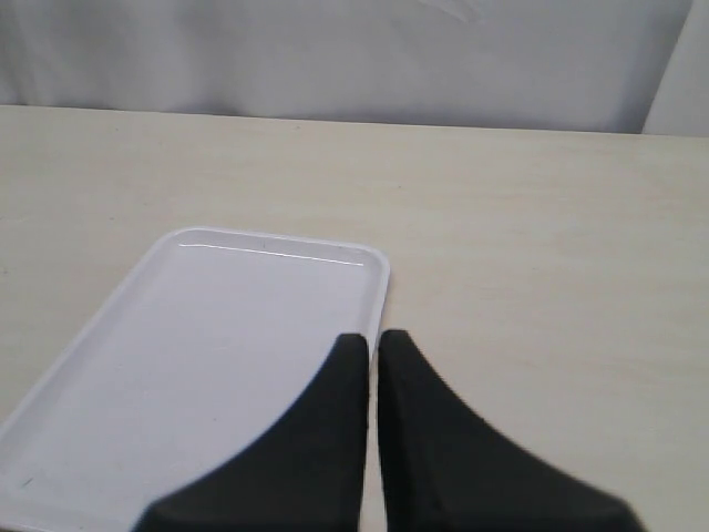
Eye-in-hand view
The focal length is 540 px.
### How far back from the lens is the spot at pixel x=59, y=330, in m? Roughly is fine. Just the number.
0.38

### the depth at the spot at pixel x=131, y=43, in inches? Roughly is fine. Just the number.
25

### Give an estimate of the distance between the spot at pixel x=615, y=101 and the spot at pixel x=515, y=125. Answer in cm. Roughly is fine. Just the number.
11

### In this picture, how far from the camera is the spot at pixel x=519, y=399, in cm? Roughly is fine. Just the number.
34

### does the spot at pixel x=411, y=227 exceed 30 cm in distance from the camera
Yes.

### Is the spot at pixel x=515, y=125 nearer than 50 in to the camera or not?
Yes.

